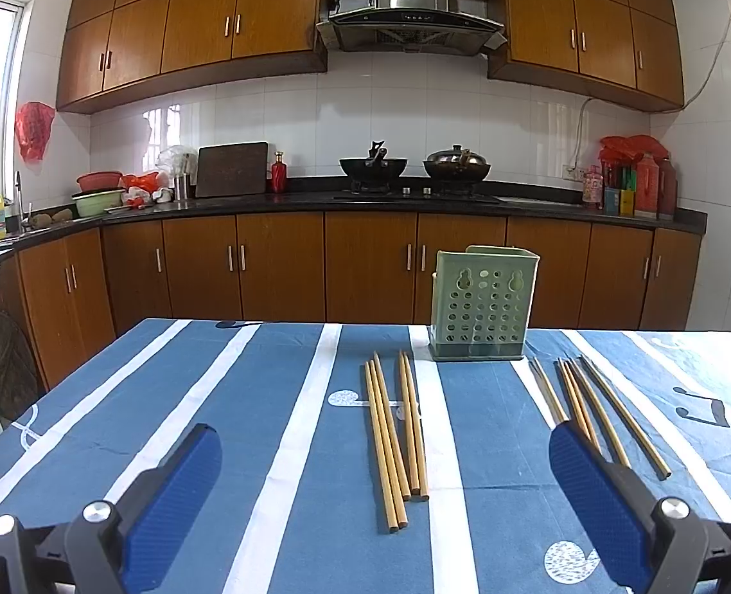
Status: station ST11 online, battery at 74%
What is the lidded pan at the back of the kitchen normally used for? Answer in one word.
Cooking

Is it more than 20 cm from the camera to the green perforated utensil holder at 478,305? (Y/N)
Y

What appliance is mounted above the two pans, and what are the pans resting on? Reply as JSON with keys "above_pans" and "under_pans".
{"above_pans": "range hood", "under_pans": "stove"}

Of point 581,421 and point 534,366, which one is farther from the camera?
Point 534,366, by depth.

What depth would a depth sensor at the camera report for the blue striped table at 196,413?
Looks like 37.0 cm.

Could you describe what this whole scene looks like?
This is a kitchen with brown wooden cabinets, a dark countertop and white tiled walls. In front is a table with a blue and white striped cloth, holding two groups of sticks that look like chopsticks and a green holder with holes. Two gripper fingers with blue pads show at the lower edges.

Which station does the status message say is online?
Station ST11

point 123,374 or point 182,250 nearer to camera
Point 123,374.

